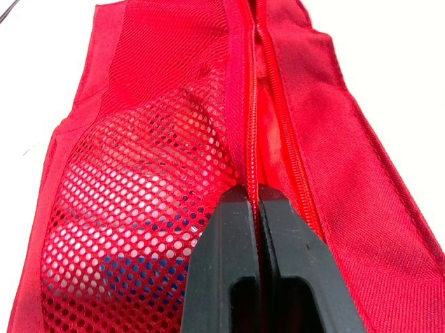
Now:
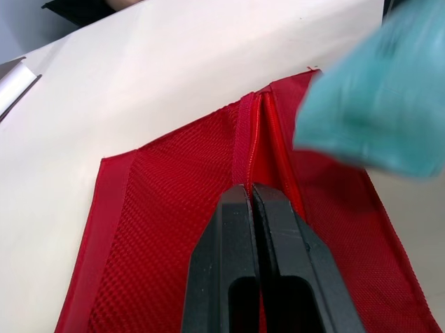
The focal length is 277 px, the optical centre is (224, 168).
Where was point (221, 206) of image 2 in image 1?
on the gripper
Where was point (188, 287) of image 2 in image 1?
on the gripper
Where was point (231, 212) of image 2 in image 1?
on the gripper
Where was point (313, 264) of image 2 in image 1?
on the gripper
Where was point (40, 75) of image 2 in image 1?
out of view
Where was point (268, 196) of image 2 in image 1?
on the gripper
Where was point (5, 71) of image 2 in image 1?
out of view
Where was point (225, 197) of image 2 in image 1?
on the gripper
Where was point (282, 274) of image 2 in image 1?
on the gripper
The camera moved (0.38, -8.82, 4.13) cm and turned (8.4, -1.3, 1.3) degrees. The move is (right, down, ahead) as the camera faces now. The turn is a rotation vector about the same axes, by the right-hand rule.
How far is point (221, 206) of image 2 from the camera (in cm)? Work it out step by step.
Same point in image 1: it moves with the camera, so can't triangulate
Depth ≈ 7.5 cm
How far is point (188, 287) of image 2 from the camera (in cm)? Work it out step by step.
Same point in image 1: it moves with the camera, so can't triangulate
Depth ≈ 5.8 cm
